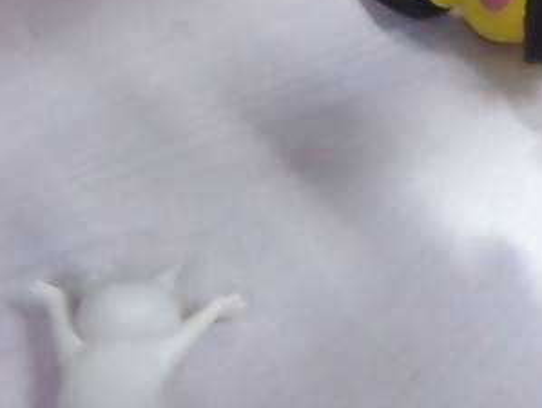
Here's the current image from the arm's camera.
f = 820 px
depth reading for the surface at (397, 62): 21.6 centimetres
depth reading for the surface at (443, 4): 21.2 centimetres
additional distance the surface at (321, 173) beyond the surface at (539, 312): 2.6 centimetres
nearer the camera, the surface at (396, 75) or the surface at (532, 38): the surface at (532, 38)
